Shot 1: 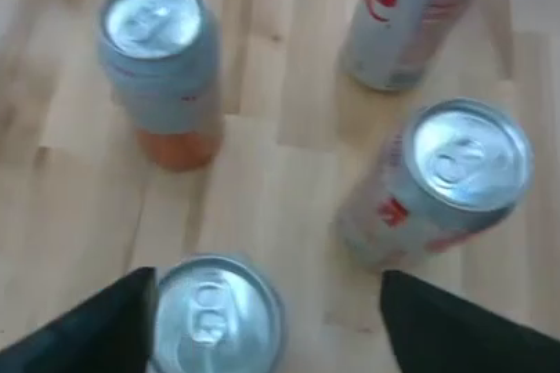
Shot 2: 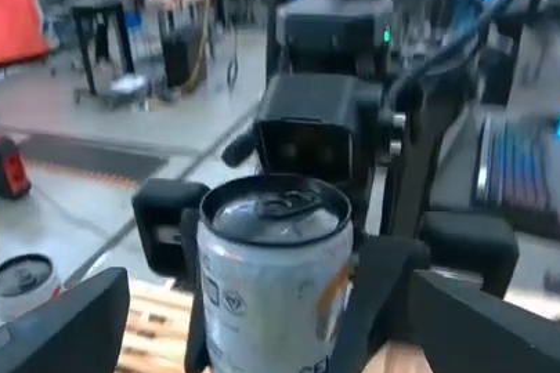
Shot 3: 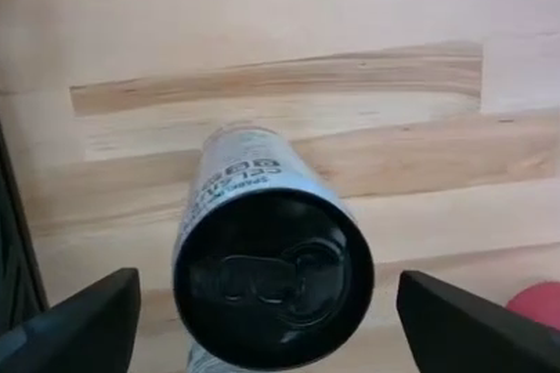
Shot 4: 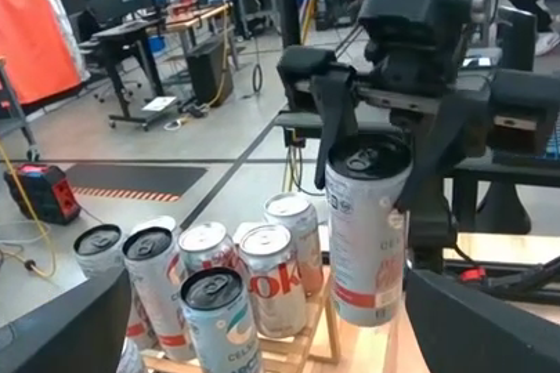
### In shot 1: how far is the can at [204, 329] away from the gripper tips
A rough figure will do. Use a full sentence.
The separation between the fingertips and the can at [204, 329] measures 0.07 metres.

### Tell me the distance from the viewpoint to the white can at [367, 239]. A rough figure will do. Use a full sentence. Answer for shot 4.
As far as I can tell, the white can at [367, 239] is 0.31 metres from the camera.

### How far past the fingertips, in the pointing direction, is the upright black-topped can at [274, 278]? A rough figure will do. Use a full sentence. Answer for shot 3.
The approach-axis offset between the TCP and the upright black-topped can at [274, 278] is 0.01 metres.

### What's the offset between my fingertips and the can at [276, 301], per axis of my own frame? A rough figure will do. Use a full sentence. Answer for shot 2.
Getting the fingertips onto the can at [276, 301] requires moving 0.01 metres right, 0.02 metres down and 0.03 metres forward.

